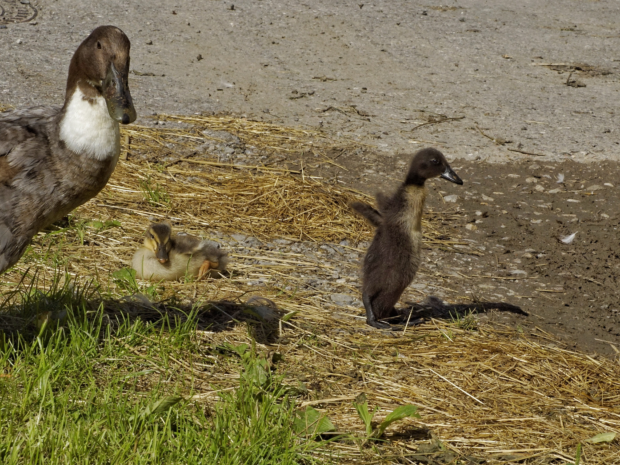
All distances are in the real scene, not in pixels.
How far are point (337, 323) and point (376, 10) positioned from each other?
47.9 feet

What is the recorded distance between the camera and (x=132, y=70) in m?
17.2

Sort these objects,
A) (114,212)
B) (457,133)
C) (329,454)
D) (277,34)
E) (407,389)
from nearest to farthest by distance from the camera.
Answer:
1. (329,454)
2. (407,389)
3. (114,212)
4. (457,133)
5. (277,34)

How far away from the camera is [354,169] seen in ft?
45.0

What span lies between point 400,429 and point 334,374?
980 mm

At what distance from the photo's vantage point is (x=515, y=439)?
679 centimetres

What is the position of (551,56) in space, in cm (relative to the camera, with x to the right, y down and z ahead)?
(363, -265, 2078)

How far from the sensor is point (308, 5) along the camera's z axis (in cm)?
2275

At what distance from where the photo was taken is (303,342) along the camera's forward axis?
8.23m

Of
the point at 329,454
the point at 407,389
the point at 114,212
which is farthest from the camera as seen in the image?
the point at 114,212

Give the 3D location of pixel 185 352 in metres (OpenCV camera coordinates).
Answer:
(-0.68, 0.65, 7.53)

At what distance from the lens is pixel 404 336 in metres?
8.80

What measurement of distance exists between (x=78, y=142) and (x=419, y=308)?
367 centimetres

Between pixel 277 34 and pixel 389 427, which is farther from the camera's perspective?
pixel 277 34

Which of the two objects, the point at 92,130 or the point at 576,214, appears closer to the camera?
the point at 92,130

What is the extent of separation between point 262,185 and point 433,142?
3.06m

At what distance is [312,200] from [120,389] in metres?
5.72

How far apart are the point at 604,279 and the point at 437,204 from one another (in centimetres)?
262

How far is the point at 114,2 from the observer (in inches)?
832

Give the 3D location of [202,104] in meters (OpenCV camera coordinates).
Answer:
(-1.24, -1.47, 15.83)

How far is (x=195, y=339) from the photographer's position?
7.75m

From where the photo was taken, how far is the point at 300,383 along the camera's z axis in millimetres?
7242

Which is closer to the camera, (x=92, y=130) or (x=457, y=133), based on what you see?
(x=92, y=130)
